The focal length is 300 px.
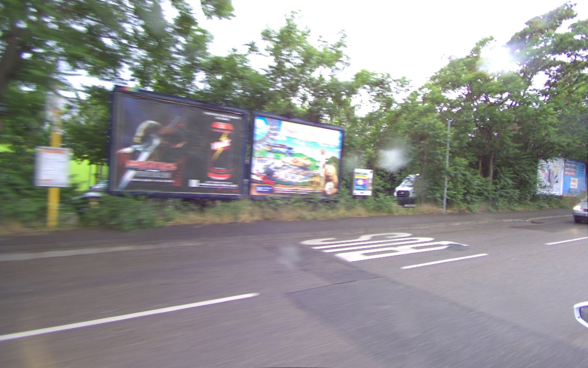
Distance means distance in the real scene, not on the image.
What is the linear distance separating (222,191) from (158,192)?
1.86 m

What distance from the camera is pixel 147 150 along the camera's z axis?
27.7 ft

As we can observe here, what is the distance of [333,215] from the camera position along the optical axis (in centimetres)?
1101

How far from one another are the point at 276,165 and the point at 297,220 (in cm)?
202

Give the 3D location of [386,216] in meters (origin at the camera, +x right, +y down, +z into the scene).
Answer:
(3.47, 1.11, 11.55)

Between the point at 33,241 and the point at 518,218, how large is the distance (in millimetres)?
17917

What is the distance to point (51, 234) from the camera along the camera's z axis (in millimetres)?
6417

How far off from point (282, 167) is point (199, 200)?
9.60ft

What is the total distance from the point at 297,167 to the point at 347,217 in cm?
246

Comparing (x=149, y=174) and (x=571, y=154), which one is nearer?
(x=149, y=174)

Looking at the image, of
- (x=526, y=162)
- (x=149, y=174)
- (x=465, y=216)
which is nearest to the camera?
(x=149, y=174)

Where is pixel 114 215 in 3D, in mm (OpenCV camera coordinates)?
(-4647, 722, 7706)

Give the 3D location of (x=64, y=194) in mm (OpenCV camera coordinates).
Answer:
(-6061, 205, 7876)

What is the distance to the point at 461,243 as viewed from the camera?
783cm

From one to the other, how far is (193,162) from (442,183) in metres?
11.0

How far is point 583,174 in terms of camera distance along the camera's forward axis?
24341 mm

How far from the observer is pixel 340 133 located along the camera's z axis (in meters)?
11.7

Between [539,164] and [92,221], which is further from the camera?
[539,164]

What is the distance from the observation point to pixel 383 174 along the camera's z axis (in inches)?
992

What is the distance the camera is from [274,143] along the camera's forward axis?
33.7 ft

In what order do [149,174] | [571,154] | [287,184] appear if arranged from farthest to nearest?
[571,154]
[287,184]
[149,174]

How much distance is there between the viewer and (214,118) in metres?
9.28

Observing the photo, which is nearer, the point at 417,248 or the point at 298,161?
the point at 417,248
